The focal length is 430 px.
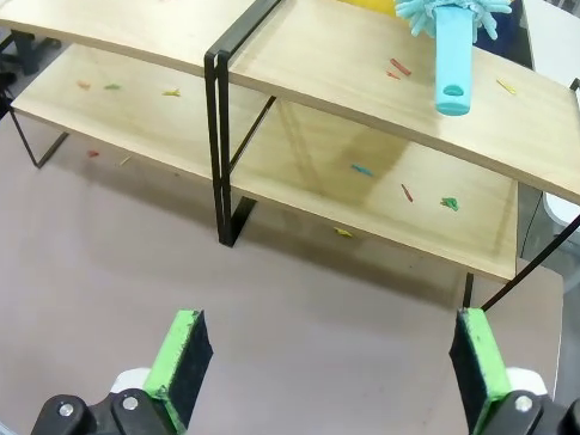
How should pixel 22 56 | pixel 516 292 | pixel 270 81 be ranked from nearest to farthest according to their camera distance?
pixel 270 81 < pixel 516 292 < pixel 22 56

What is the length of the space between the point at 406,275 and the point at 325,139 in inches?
10.16

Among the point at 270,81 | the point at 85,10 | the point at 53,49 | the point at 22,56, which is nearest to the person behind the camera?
the point at 270,81

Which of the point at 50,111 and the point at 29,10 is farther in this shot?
the point at 50,111

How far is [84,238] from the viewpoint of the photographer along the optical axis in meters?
0.665

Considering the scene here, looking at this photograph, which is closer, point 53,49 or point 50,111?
point 50,111

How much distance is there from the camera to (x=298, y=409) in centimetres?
55.6

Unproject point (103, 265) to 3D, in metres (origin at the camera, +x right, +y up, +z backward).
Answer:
(-0.297, -0.078, -0.643)

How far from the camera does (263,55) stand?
0.418 m

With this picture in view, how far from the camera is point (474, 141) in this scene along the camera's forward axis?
1.257 ft

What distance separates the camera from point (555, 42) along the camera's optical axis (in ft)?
3.886

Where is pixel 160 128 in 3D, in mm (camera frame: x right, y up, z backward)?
(-186, 126, -592)

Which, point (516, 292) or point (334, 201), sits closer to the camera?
point (334, 201)

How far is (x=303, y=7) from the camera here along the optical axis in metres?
0.477

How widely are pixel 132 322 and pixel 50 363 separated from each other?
14.7cm

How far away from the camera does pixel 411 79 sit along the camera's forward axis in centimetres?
42.3

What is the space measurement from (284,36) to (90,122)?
33.1 cm

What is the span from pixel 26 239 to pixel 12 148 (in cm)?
23.0

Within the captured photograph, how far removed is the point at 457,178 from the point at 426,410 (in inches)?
13.49

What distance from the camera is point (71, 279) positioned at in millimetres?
625

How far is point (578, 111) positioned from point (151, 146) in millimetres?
565

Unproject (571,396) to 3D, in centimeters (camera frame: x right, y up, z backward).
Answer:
(112.8, -75.1, -139.5)

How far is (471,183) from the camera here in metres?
0.588
